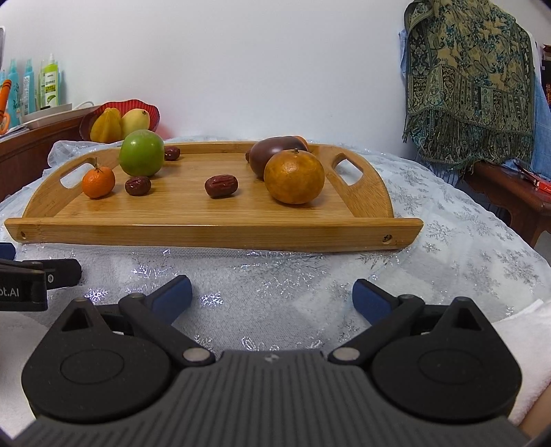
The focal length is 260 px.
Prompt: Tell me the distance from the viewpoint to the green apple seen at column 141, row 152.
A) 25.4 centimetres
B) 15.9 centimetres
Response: A

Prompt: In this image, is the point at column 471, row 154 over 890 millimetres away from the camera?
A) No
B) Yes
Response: A

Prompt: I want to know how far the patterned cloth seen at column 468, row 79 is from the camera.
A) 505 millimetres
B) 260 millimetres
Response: A

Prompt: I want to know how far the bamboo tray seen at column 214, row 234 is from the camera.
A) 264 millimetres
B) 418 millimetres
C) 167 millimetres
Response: C

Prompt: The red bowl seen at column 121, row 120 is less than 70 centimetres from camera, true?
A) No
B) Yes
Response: B

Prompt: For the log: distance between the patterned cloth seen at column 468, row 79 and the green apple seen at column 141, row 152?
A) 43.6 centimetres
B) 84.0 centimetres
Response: B

